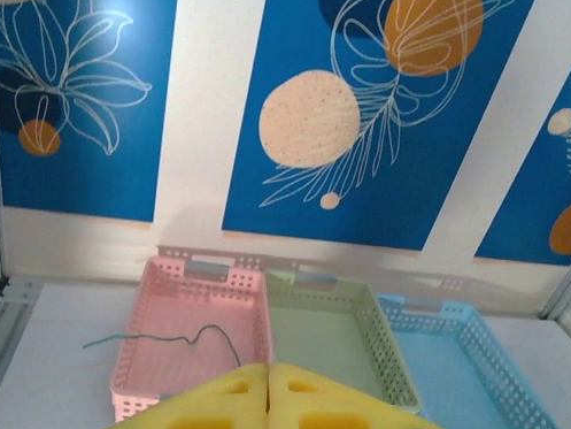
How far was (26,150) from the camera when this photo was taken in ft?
2.28

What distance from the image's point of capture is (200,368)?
27.52 inches

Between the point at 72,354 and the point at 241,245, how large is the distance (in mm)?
343

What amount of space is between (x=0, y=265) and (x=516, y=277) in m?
1.06

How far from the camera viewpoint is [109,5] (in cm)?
61.5

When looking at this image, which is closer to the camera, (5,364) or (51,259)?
(5,364)

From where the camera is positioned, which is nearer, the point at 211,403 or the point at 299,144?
the point at 211,403

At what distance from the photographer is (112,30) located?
2.075ft

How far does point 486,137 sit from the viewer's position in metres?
0.83

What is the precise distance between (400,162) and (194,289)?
0.44 m

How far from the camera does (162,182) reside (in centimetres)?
76.4

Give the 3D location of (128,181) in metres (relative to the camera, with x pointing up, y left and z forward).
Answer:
(0.056, 0.267, 0.752)

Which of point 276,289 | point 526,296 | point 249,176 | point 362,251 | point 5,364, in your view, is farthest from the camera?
point 526,296

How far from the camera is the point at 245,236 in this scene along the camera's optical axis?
849 mm

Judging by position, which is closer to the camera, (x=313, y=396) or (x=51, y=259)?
(x=313, y=396)

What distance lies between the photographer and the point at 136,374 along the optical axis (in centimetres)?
66.0

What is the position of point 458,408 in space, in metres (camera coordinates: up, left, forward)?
(-0.323, -0.288, 0.758)

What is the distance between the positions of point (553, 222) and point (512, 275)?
14.3 centimetres

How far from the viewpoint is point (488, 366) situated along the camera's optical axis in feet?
2.67

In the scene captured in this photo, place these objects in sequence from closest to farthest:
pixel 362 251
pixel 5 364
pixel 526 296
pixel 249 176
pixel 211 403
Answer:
pixel 211 403, pixel 5 364, pixel 249 176, pixel 362 251, pixel 526 296

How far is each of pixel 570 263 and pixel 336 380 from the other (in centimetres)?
64.8

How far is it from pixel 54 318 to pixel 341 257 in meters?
0.54

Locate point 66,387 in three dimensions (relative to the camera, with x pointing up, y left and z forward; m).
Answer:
(-0.243, 0.310, 0.617)
